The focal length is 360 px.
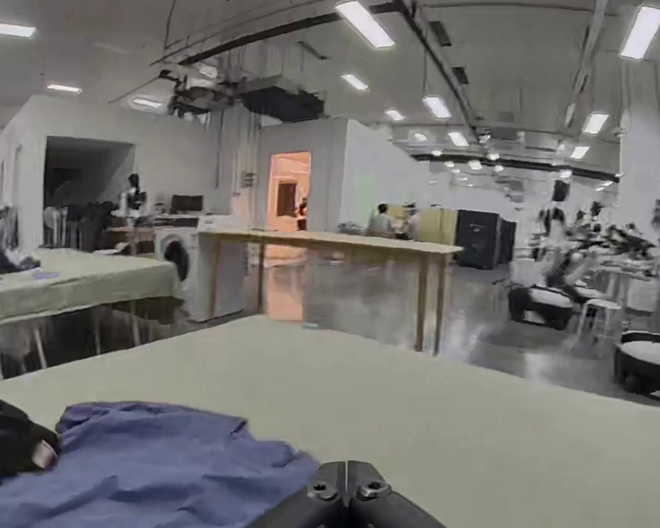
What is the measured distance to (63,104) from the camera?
5.14 m

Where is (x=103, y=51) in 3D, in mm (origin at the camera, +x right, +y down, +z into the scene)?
(-4346, -4237, 5372)

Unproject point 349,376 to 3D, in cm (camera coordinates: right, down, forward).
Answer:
(4.9, 28.7, 89.2)

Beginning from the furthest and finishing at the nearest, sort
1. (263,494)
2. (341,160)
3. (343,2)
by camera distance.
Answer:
1. (341,160)
2. (343,2)
3. (263,494)

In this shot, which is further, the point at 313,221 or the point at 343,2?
the point at 313,221

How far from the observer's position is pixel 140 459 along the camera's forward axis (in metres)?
0.46

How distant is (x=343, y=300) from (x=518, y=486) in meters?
3.69

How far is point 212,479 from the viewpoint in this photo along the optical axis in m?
0.42

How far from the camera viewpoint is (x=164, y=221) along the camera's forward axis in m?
2.88

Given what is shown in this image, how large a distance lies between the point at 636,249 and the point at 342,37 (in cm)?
751.6

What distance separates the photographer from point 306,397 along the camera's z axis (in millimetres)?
757

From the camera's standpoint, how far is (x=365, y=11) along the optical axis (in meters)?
3.61

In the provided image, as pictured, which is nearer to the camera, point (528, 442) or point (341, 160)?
point (528, 442)

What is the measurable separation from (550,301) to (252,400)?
132.39 inches

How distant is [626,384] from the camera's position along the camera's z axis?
1.71 meters

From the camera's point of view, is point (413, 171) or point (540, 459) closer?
point (540, 459)

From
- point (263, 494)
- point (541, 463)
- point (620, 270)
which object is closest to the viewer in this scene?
point (263, 494)

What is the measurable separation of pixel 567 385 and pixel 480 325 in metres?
1.42

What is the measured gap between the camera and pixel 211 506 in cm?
38.7

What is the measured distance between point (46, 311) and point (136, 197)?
4.79 m

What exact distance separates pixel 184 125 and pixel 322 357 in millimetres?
7841

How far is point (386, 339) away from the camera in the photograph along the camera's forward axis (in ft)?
9.13

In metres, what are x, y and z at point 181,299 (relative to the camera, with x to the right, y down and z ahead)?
(-0.894, 0.192, 2.042)
